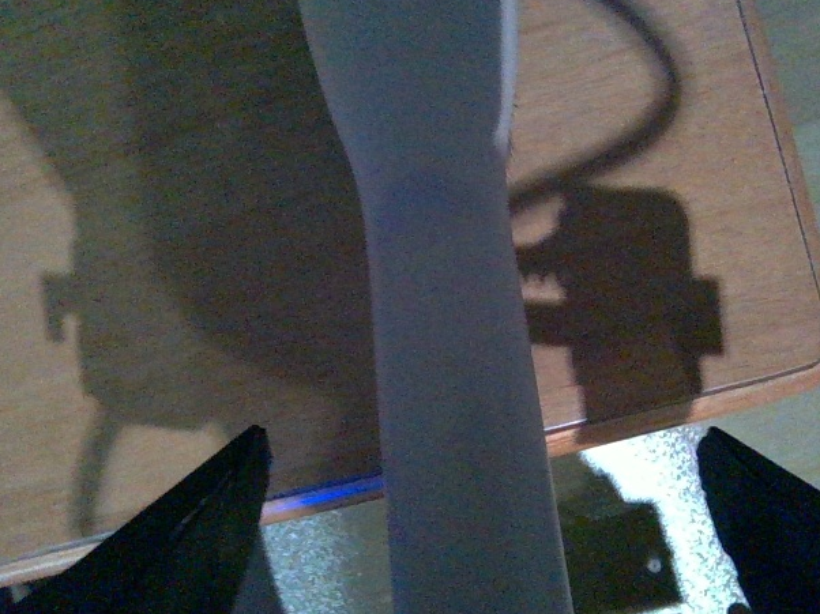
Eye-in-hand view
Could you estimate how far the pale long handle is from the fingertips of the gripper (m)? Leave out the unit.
0.025

